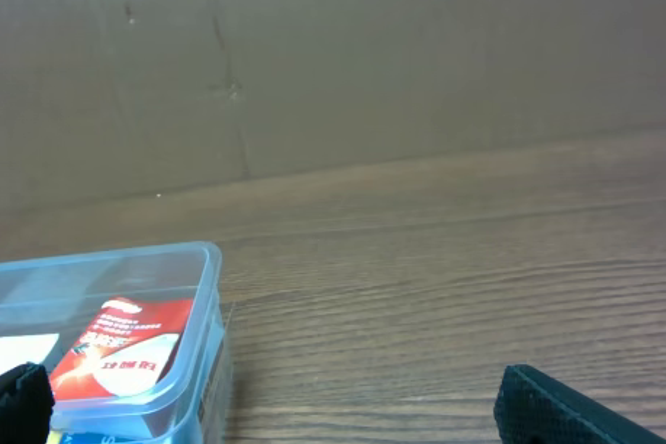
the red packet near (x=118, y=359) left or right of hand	left
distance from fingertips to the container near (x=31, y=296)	31 cm
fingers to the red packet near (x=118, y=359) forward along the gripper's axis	14 cm
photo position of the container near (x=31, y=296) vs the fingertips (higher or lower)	higher
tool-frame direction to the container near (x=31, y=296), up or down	down
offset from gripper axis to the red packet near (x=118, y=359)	left by 9 cm and down by 12 cm
